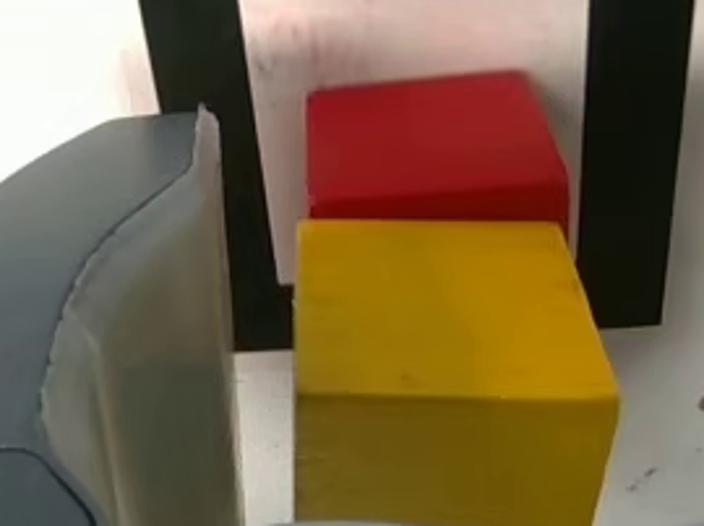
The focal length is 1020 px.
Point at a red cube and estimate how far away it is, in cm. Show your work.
Pixel: (436, 149)
Edge pixels: (306, 154), (559, 154)
Apparent size = 559 - 306 = 253 px
True size ≈ 4.0 cm
Distance = focal length · true size / apparent size = 1020 · 4.0 / 253 = 16.1 cm
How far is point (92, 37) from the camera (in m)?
0.189
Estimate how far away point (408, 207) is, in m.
0.158
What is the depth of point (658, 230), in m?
0.202
